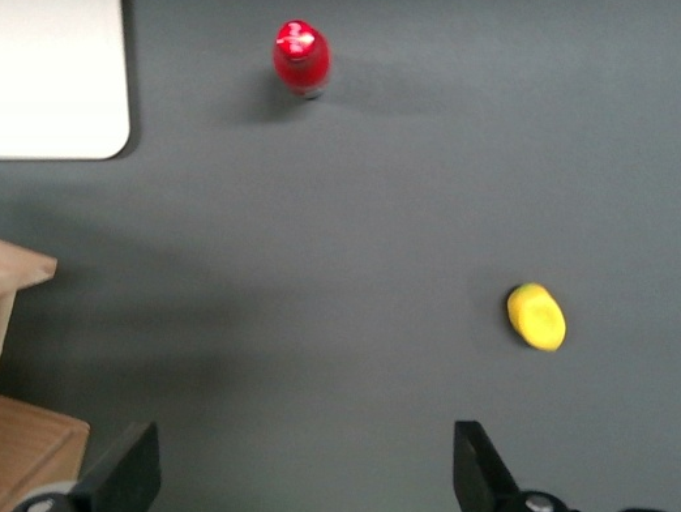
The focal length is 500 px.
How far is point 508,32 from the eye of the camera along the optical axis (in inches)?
21.79

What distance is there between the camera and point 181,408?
0.62m

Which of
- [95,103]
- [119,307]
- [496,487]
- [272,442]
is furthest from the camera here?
[272,442]

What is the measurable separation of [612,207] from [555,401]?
25.2cm

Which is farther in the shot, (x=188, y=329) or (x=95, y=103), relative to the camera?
(x=188, y=329)

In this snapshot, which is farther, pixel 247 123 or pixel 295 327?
pixel 295 327

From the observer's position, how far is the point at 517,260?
1.977ft

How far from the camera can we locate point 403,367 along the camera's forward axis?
62.3 centimetres

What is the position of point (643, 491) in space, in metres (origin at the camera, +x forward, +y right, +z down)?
(0.670, 0.404, 0.315)

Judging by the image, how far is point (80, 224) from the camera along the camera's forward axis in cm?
57.4

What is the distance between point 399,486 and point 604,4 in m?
0.62

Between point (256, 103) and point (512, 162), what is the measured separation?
0.978 ft

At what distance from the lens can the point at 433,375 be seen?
0.63 meters

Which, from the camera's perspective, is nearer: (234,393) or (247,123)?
(247,123)

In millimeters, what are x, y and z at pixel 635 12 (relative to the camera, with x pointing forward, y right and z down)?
(555, 325, -268)

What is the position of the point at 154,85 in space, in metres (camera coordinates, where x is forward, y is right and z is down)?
(0.549, -0.205, -0.188)

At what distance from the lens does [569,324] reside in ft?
2.04

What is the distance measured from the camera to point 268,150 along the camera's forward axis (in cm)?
56.7

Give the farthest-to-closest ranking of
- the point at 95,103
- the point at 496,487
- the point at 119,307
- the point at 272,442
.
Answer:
the point at 272,442 → the point at 119,307 → the point at 95,103 → the point at 496,487

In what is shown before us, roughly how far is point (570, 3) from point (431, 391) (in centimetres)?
47.4

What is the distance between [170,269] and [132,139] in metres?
0.15

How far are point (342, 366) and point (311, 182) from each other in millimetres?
227

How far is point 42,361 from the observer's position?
0.60m
